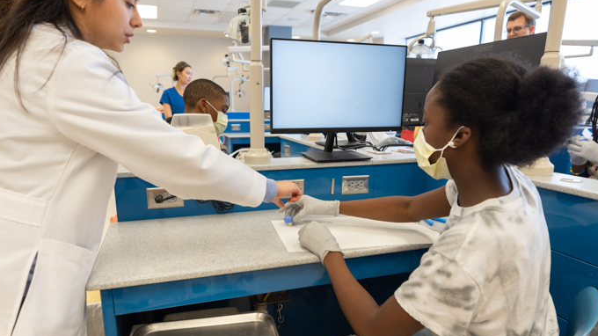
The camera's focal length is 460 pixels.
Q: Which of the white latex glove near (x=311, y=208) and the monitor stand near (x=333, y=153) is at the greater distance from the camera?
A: I think the monitor stand.
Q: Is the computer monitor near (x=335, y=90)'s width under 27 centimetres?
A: Nope
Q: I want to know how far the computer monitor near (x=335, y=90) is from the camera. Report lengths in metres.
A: The camera is 1.604 metres from the computer monitor near (x=335, y=90).
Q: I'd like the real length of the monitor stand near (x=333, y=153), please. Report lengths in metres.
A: That's around 0.242 metres.
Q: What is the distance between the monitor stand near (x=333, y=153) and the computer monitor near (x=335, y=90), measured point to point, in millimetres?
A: That's roughly 225 millimetres.
